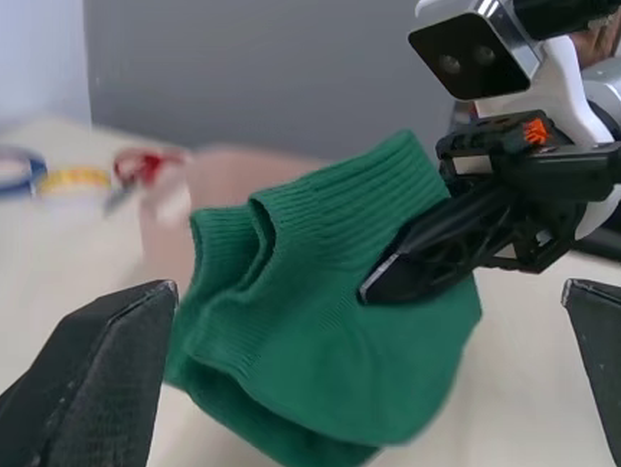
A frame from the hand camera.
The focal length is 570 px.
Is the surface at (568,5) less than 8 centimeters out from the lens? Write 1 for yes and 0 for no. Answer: 0
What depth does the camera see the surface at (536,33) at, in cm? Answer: I'd estimate 20.0 centimeters.
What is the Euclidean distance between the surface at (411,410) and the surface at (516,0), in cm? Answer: ~15.0 centimeters
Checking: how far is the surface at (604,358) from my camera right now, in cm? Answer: The surface at (604,358) sits about 9.0 centimeters away.
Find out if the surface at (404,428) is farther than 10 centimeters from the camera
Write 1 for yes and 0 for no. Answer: 1
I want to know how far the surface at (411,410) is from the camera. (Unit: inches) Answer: 8.1 inches, roughly.
